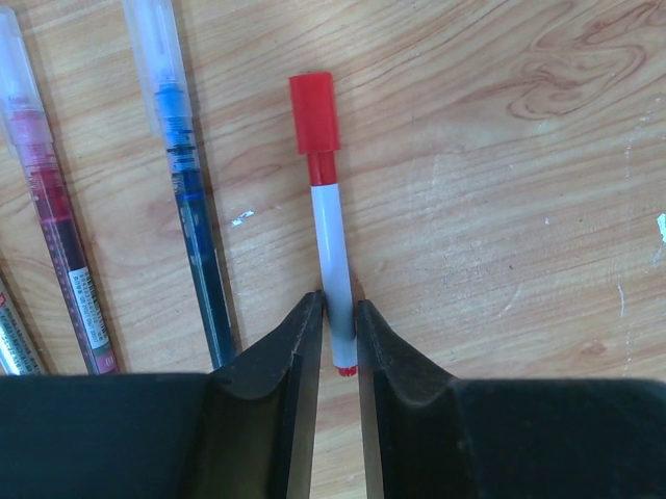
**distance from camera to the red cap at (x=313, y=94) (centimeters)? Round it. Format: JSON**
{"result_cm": 12}

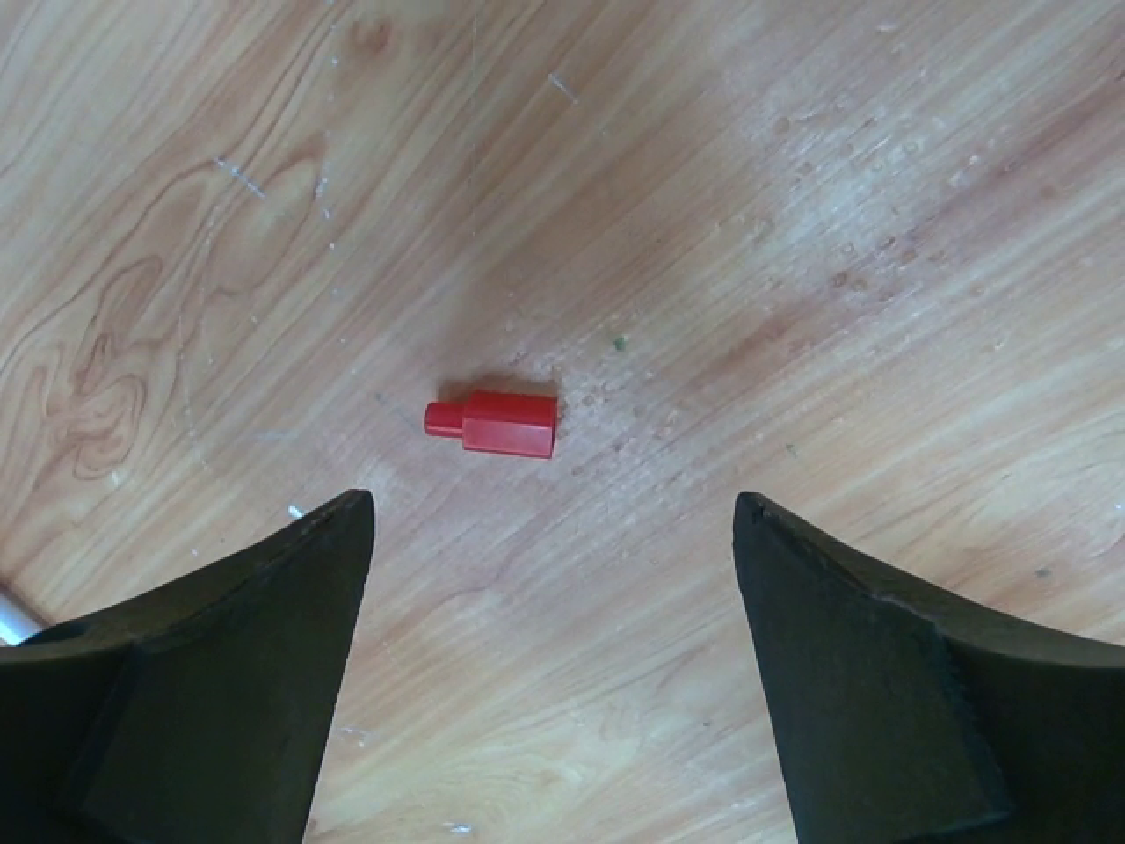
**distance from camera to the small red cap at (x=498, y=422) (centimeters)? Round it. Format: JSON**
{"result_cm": 17}

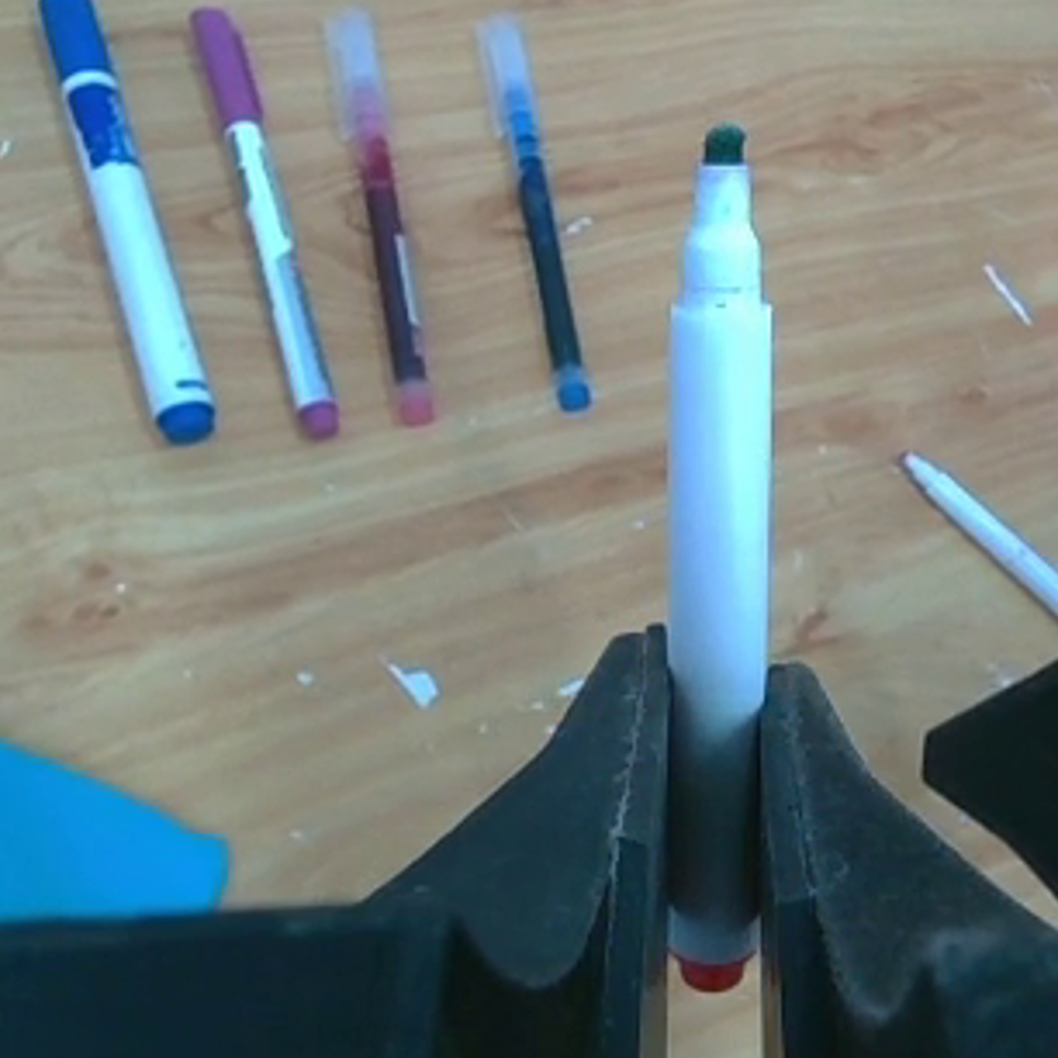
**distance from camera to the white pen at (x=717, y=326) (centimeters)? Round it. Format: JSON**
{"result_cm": 12}

